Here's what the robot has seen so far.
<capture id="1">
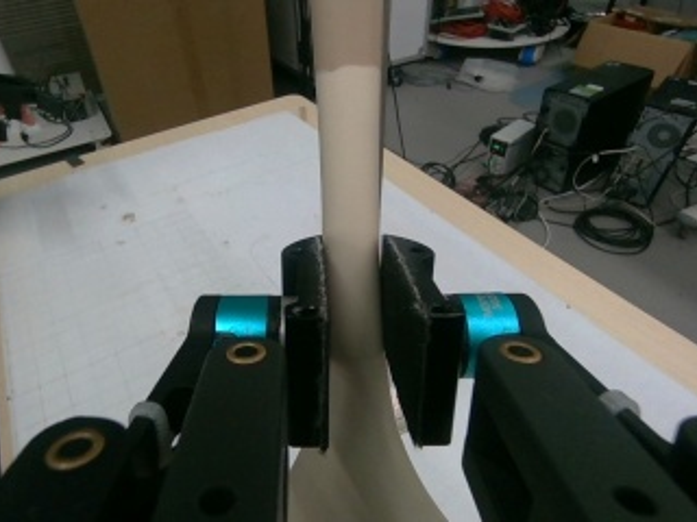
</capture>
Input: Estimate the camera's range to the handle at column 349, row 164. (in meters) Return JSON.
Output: {"answer_m": 0.10}
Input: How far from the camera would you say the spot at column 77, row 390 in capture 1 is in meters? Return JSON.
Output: {"answer_m": 0.41}
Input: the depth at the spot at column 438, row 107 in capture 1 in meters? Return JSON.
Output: {"answer_m": 2.39}
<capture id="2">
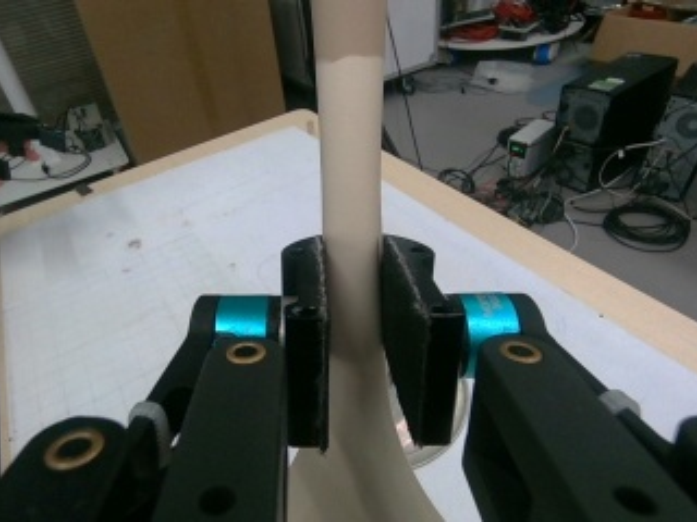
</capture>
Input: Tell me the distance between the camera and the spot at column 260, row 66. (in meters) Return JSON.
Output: {"answer_m": 2.06}
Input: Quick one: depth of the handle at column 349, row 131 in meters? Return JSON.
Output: {"answer_m": 0.10}
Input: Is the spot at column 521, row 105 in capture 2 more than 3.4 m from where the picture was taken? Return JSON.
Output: {"answer": false}
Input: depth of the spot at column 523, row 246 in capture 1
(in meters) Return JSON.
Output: {"answer_m": 0.54}
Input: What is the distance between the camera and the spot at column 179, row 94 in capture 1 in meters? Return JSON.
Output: {"answer_m": 2.02}
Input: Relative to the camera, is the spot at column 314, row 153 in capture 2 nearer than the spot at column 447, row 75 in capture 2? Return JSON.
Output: {"answer": true}
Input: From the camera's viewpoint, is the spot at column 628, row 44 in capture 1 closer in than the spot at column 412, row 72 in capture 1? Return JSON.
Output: {"answer": true}
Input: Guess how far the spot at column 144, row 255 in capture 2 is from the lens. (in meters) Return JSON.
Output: {"answer_m": 0.58}
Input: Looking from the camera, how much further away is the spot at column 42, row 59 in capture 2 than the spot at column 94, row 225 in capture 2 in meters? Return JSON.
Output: {"answer_m": 1.80}
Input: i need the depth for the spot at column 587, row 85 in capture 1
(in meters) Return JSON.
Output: {"answer_m": 1.65}
